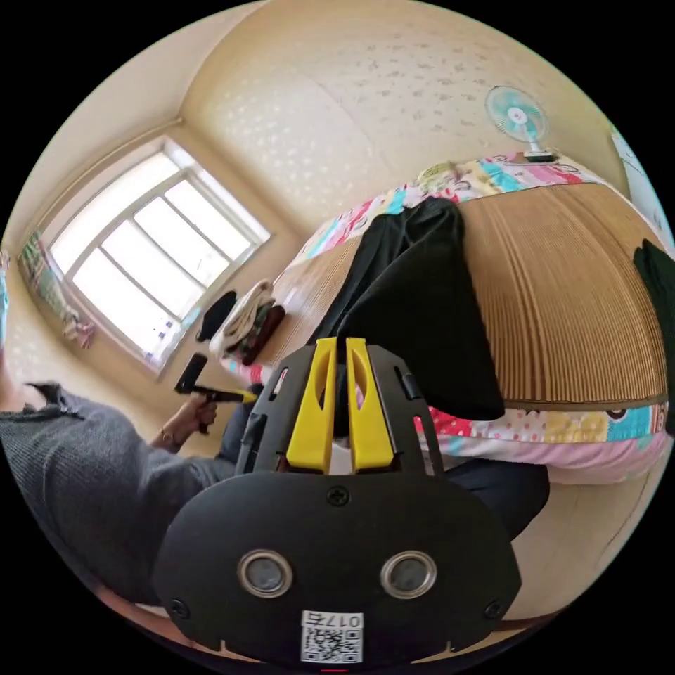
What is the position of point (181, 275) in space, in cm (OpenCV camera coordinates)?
(-149.2, -65.7, 146.1)

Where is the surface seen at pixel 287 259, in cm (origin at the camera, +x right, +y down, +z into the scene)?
(-54.8, -92.8, 198.0)

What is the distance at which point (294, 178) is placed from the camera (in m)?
1.443

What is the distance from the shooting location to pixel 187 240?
1.455 m

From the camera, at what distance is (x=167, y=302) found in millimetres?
1393

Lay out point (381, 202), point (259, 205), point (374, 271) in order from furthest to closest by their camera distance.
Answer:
point (259, 205) > point (381, 202) > point (374, 271)

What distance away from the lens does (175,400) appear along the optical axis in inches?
52.99

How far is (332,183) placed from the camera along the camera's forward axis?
1392mm

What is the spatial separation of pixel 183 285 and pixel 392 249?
187.6 cm

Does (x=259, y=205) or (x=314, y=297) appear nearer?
(x=314, y=297)

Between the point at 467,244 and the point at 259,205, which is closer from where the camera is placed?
the point at 467,244

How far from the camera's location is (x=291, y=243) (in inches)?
78.94

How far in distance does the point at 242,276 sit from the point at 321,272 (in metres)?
1.163

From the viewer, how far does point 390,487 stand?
4.6cm

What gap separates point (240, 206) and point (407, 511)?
2395 millimetres

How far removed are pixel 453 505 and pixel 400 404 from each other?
44 millimetres

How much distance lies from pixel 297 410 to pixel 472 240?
644mm

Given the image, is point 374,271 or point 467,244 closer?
point 467,244

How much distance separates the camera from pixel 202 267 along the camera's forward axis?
1602mm

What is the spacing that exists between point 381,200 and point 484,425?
1580 millimetres

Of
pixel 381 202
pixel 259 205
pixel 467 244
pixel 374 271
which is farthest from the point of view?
pixel 259 205

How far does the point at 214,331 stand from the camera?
0.980 m

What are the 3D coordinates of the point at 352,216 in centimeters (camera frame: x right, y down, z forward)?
(11.5, -100.4, 136.1)
